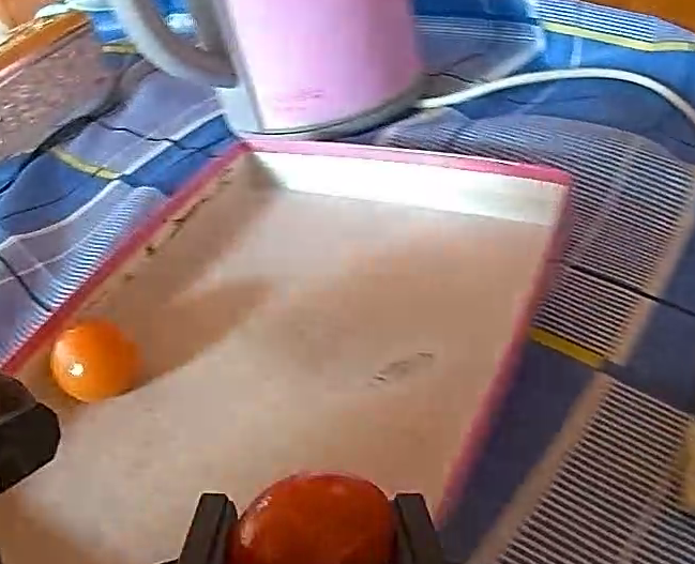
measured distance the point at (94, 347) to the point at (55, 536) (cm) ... 7.8
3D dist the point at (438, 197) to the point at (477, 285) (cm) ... 6.2
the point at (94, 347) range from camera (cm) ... 25.3
